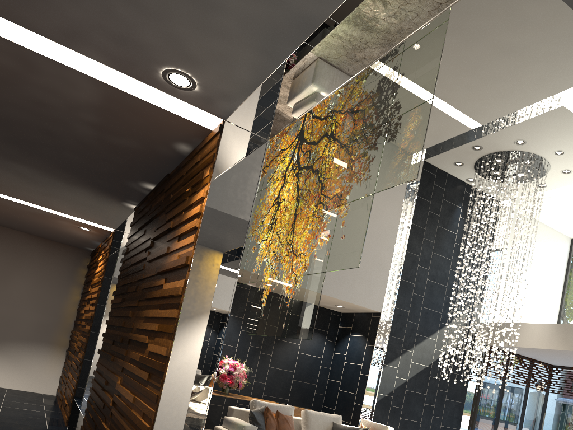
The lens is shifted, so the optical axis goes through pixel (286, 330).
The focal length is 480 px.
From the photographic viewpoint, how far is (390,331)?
30.1ft

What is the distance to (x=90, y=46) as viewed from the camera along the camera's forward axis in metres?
2.49

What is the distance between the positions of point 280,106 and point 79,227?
17.7 feet

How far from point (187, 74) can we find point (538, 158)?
7.90m

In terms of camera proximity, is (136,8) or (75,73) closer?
(136,8)

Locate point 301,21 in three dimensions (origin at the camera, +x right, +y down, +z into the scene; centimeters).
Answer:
(6, -128, 200)

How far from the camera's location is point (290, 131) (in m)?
5.26

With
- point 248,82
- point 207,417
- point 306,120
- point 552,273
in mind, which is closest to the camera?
point 248,82

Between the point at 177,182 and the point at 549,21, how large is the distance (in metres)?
4.93

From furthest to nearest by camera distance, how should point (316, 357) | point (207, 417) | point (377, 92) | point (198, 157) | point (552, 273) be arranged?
point (552, 273), point (316, 357), point (207, 417), point (377, 92), point (198, 157)

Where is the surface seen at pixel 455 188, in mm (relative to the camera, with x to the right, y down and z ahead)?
(3446, -2899, 9856)

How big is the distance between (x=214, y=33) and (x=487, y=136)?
7.30 metres

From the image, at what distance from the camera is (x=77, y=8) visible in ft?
7.26

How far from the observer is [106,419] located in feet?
13.5

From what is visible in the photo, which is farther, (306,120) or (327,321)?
(327,321)

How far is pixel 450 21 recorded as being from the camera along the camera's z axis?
588 cm

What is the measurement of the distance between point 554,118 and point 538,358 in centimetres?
540

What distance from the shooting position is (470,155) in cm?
890

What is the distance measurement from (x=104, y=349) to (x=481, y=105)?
652cm

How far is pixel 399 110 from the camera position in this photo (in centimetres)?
354

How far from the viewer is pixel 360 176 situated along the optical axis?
12.5ft

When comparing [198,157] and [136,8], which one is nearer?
[136,8]

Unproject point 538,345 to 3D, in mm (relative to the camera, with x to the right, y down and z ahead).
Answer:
(4878, 285, 9338)
